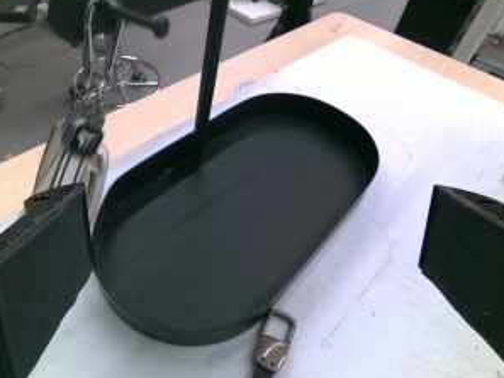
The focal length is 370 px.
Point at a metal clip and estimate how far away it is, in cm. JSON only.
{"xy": [272, 346], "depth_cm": 24.2}
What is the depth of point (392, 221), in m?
0.334
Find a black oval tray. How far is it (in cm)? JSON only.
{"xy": [212, 229], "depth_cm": 30.7}
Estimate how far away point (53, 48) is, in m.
1.689
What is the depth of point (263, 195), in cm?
33.8
